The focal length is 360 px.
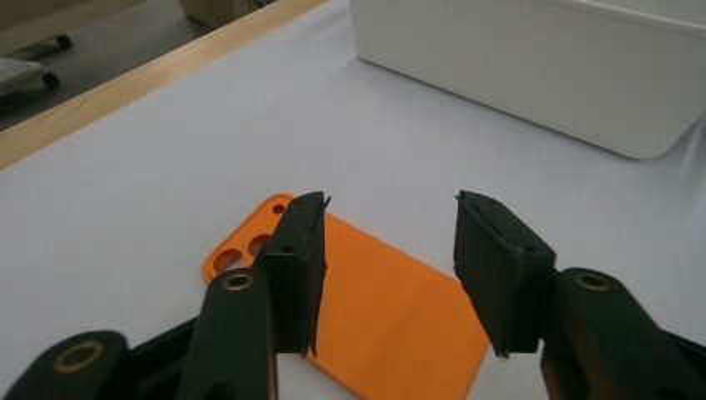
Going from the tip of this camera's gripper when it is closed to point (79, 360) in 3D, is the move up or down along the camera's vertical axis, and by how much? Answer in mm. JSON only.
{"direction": "down", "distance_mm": 17}

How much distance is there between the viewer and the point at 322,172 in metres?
0.257

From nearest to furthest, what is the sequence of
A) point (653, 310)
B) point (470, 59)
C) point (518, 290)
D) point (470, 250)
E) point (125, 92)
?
point (518, 290)
point (470, 250)
point (653, 310)
point (470, 59)
point (125, 92)

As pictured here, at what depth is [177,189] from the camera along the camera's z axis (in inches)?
9.97

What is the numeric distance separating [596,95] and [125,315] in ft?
1.024

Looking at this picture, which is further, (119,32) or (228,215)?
(119,32)

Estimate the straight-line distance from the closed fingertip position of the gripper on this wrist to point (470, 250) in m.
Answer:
0.028

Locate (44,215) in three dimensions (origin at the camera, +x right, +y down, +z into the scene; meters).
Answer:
(-0.210, 0.011, 0.244)

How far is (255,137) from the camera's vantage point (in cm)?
28.4

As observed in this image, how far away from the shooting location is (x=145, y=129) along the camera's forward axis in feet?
0.975

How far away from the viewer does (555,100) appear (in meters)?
0.249

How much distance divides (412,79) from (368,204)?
14.7 centimetres

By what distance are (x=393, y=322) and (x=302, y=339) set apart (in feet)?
0.355

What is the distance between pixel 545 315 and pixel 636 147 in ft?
0.761

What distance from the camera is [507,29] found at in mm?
237

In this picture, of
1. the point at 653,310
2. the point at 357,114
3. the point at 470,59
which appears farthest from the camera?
the point at 357,114

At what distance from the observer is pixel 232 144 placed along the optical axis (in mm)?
281

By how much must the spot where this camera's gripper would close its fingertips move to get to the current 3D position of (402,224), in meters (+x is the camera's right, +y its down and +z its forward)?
(0.021, 0.009, 0.114)

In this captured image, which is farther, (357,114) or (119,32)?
(119,32)

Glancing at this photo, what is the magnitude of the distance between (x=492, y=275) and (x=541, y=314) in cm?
1.3

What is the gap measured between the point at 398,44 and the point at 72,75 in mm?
1711

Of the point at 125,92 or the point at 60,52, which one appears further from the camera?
the point at 60,52

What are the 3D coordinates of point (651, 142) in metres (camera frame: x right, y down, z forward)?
(0.194, -0.037, 0.231)

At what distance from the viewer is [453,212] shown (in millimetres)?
230

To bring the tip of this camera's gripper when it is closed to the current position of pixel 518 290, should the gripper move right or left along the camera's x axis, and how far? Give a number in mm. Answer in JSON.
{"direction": "right", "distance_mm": 23}

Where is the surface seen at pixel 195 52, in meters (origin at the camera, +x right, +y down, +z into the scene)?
(-0.176, -0.166, 0.405)

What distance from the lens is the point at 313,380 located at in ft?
0.562
